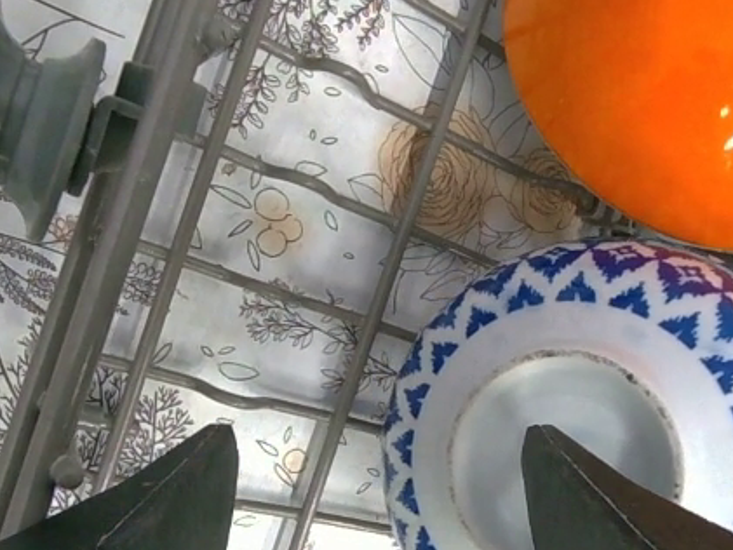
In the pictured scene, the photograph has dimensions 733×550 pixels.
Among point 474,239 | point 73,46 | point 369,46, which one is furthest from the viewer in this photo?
point 474,239

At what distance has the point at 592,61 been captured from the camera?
176 mm

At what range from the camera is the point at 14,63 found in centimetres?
10.0

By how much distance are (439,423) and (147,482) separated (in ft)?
0.25

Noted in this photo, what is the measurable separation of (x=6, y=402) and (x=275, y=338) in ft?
0.22

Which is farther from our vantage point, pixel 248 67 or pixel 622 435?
pixel 248 67

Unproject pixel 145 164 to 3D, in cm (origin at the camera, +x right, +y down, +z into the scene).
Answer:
(-2.8, -1.4, 9.8)

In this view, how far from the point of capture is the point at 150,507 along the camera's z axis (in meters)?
0.10

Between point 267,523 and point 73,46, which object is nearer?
point 73,46

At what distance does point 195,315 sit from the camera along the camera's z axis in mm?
195

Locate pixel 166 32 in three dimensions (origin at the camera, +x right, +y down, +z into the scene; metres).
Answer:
(-0.026, -0.032, 0.102)

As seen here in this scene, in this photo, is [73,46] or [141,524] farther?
[73,46]

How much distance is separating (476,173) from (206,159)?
81 millimetres

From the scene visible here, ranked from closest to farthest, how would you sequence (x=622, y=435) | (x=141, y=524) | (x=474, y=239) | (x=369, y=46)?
(x=141, y=524), (x=622, y=435), (x=369, y=46), (x=474, y=239)

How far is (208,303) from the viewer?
0.641ft

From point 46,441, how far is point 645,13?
14.9 centimetres

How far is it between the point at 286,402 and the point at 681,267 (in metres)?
0.11

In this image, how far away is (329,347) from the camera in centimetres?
21.1

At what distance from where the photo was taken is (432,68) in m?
0.22

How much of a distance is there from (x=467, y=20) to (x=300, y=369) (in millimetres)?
110

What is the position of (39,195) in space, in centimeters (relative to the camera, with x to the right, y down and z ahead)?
(-4.2, -1.0, 9.8)

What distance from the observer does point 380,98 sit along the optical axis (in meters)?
0.21

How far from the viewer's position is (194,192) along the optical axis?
0.19m
